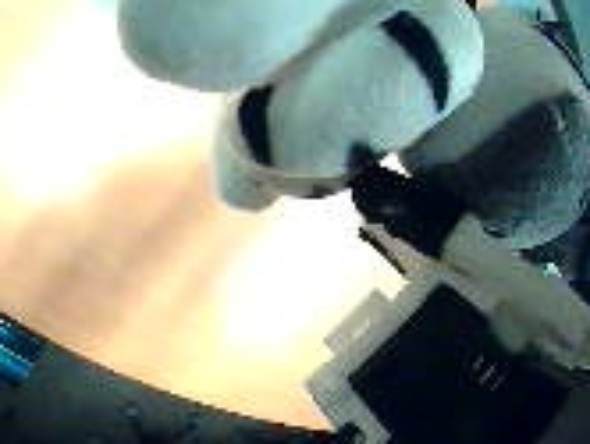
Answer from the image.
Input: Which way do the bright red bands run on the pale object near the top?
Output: The bands on that pale object are black, not red, and they run roughly up and down across it.
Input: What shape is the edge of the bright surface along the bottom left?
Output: A gentle curve
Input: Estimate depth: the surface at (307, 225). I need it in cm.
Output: 40.4 centimeters
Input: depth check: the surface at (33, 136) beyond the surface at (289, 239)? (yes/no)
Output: no
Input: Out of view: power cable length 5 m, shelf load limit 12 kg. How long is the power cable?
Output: The power cable is 5 m long.
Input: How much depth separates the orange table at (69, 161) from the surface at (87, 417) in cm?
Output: 71.2 centimeters
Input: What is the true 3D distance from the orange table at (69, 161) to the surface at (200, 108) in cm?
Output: 16.9 centimeters
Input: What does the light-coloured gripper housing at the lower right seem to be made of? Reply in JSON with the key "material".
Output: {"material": "plastic"}
